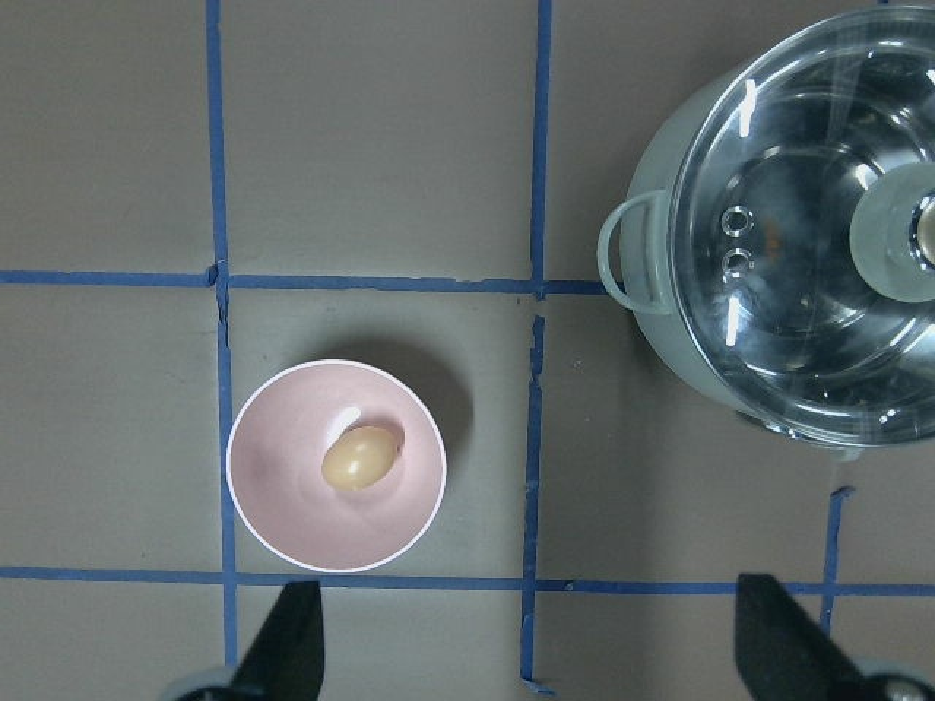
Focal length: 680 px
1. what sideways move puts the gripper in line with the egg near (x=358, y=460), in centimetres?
Left by 9.6 centimetres.
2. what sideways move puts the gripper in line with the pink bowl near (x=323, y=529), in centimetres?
Left by 12.5 centimetres.
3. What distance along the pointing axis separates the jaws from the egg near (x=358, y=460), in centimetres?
About 32.1 centimetres.
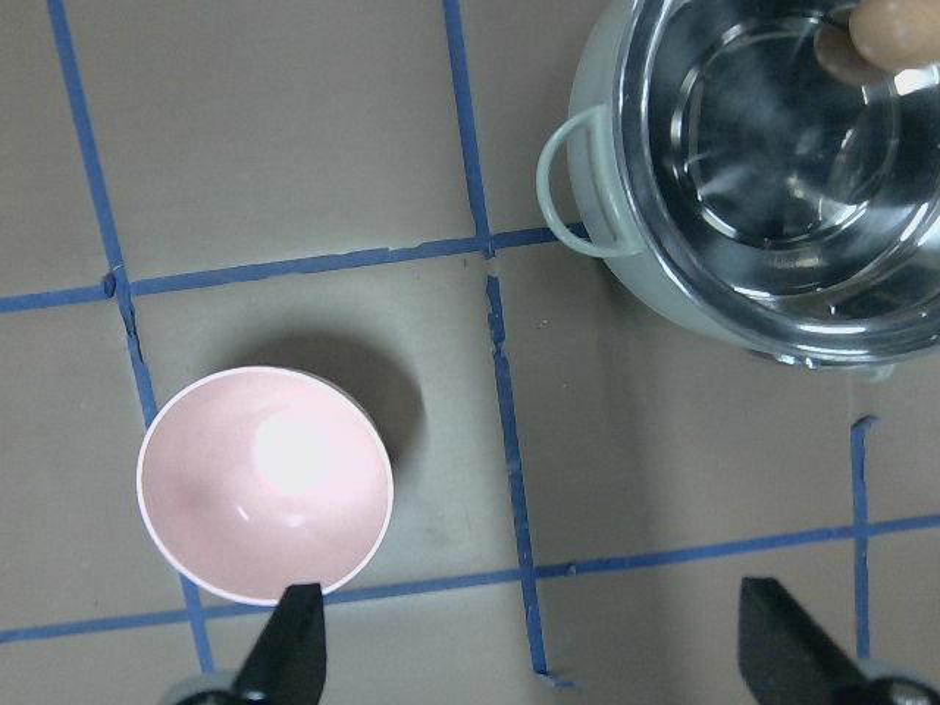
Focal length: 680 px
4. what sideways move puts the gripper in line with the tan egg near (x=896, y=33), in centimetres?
Right by 20.8 centimetres.
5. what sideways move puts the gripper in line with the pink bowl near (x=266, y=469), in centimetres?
Left by 15.5 centimetres.
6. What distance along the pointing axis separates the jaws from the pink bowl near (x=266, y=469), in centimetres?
About 29.6 centimetres.
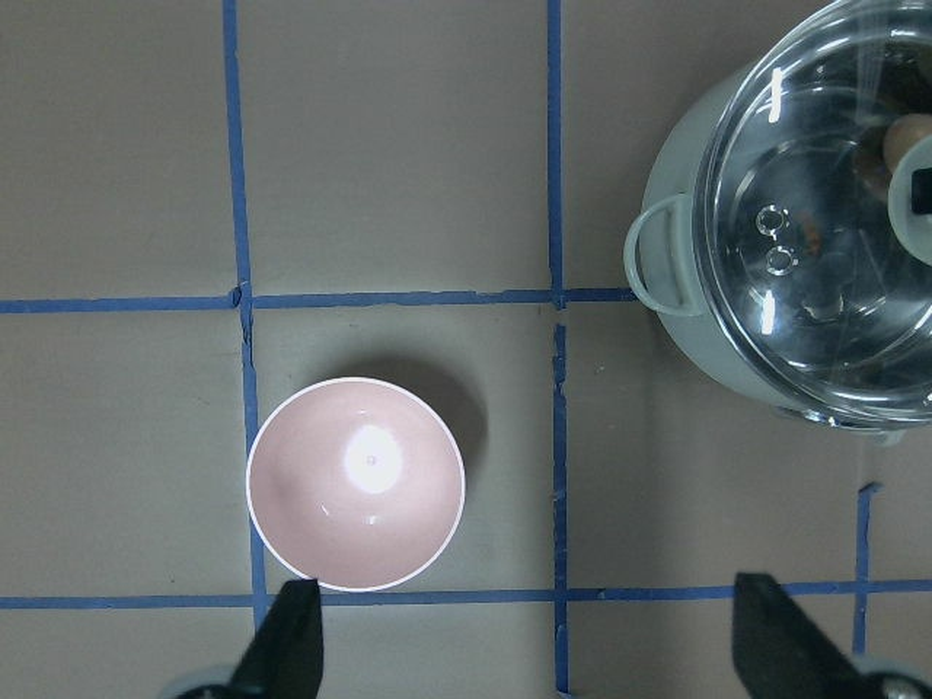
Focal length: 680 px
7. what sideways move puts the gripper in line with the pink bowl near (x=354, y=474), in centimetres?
Left by 10.5 centimetres.
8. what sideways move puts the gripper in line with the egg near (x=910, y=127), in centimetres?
Right by 27.2 centimetres.
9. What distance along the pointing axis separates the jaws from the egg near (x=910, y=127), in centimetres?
About 30.0 centimetres.
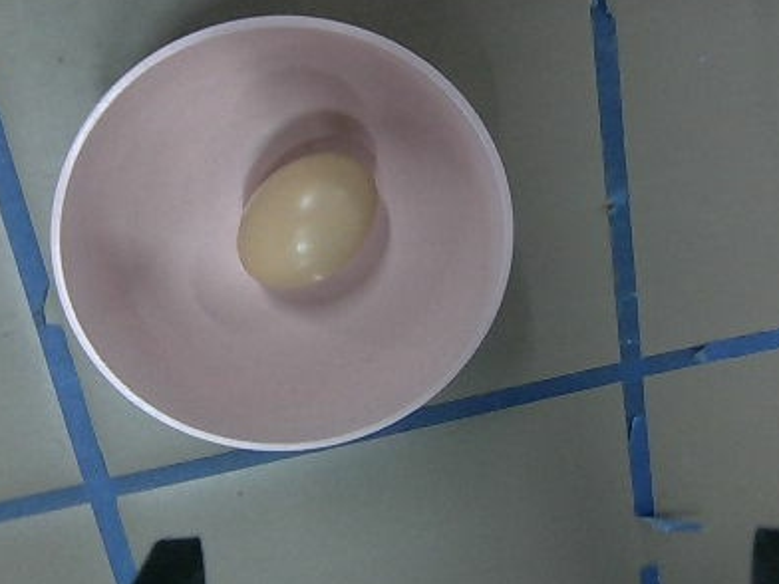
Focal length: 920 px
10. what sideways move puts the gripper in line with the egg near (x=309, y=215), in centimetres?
Left by 4.6 centimetres.
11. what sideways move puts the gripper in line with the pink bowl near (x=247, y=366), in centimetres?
Left by 7.3 centimetres.
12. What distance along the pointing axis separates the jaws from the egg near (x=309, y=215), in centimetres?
About 17.3 centimetres.
